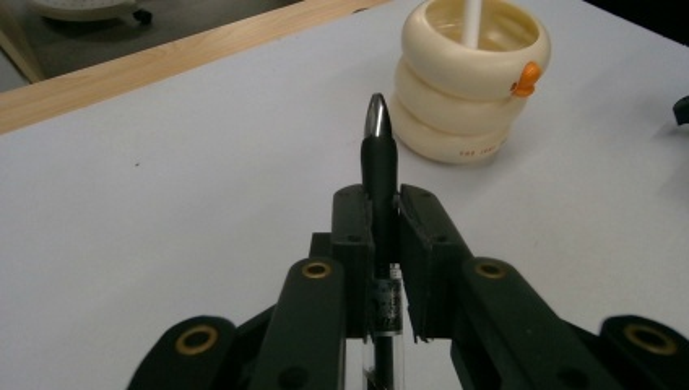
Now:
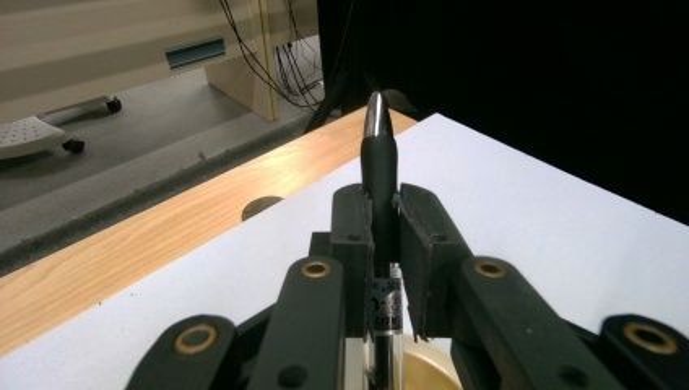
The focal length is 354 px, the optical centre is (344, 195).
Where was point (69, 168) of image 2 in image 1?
[140, 36]
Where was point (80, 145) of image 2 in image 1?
[148, 16]
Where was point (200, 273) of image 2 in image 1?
[337, 33]
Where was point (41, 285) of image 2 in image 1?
[229, 37]
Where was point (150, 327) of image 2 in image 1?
[312, 52]
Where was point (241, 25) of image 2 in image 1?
out of view
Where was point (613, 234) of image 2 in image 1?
[624, 45]
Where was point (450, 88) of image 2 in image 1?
out of view
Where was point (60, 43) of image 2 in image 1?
out of view
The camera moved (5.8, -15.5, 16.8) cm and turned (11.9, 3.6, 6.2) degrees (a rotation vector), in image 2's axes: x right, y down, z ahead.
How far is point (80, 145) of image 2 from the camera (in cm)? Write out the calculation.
Match in image 1: (148, 16)
Lens distortion: small
Without the rotation = (148, 16) rotated by (-11.9, -3.6, -6.2) degrees = (120, 118)
Parallax in x = 120 − 80 = 40 px
Pixels from centre = 120 − 344 = -224 px
Depth = (focal length × move right − pixels from centre × move ahead) / parallax = (354 × 5.8 − (-224) × 16.8) / 40 = (2053.2 − (-3763.2)) / 40 = 5816.4 / 40 = 145.4 cm
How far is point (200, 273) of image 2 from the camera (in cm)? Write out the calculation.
Match in image 1: (337, 33)
Lens distortion: small
Without the rotation = (337, 33) rotated by (-11.9, -3.6, -6.2) degrees = (303, 117)
Parallax in y = 117 − 273 = -156 px
Pixels from centre = 117 − 195 = -78 px
Depth = (focal length × move down − pixels from centre × move ahead) / parallax = (354 × (-15.5) − (-78) × 16.8) / (-156) = (-5487 − (-1310.4)) / (-156) = -4176.6 / (-156) = 26.8 cm
